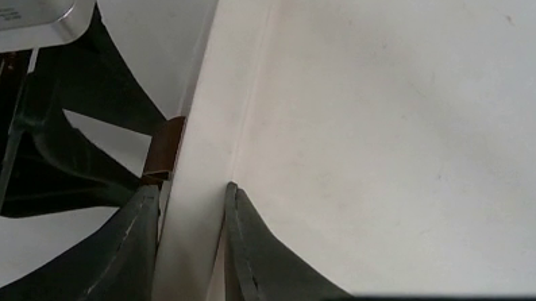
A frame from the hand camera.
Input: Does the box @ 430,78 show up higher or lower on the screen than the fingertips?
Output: higher
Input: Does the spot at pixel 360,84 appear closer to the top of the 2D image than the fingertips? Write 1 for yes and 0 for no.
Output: 1
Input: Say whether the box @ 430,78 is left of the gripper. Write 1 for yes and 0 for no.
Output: 0
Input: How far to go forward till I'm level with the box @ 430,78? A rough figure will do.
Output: 4cm
